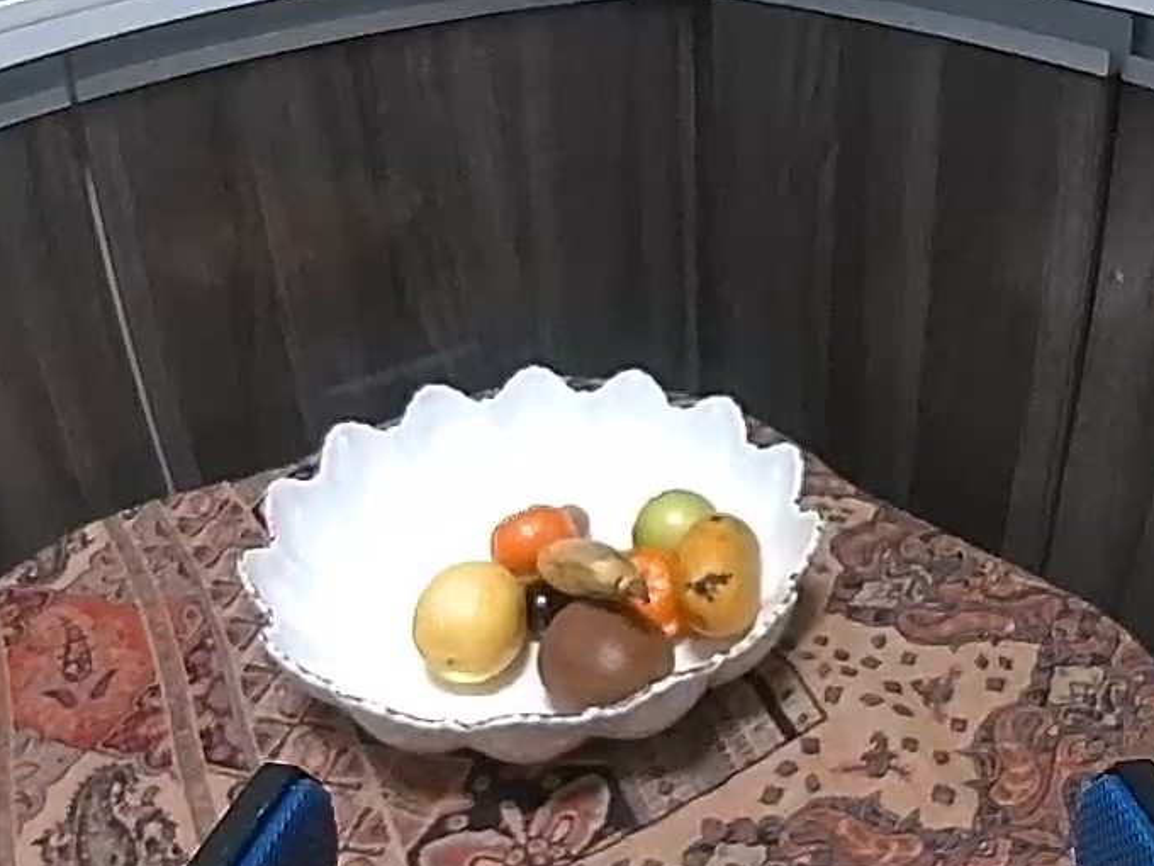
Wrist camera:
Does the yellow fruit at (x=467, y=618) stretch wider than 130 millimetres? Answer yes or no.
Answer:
No
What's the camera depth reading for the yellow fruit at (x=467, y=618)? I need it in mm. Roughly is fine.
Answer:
Maybe 467 millimetres.
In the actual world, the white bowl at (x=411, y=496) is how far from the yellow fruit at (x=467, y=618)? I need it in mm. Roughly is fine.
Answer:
About 142 millimetres.
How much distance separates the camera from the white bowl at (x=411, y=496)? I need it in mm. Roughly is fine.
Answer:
Looks like 584 millimetres.
